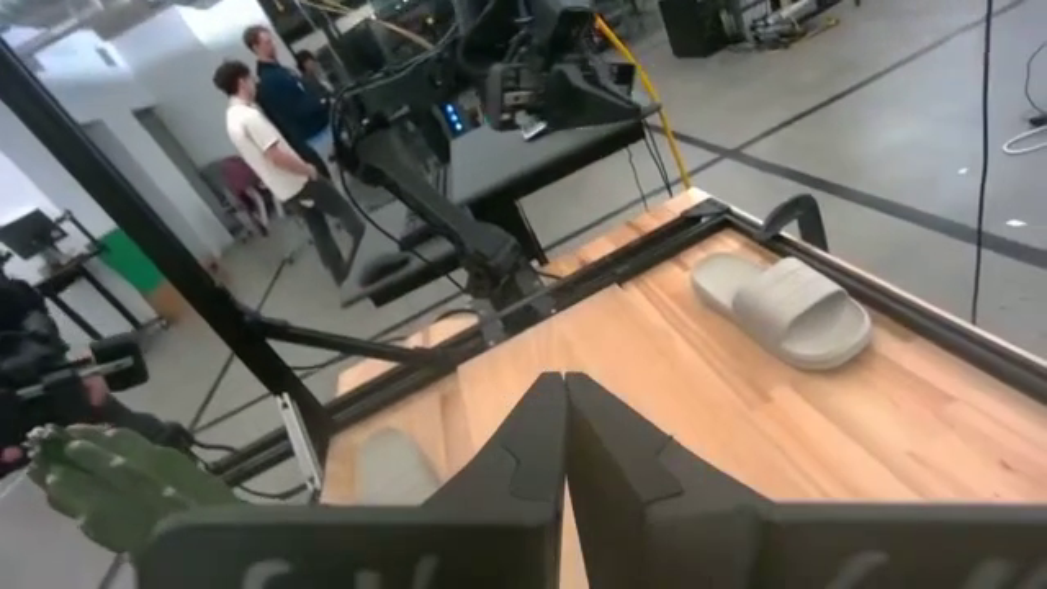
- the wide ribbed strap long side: 9.9 cm
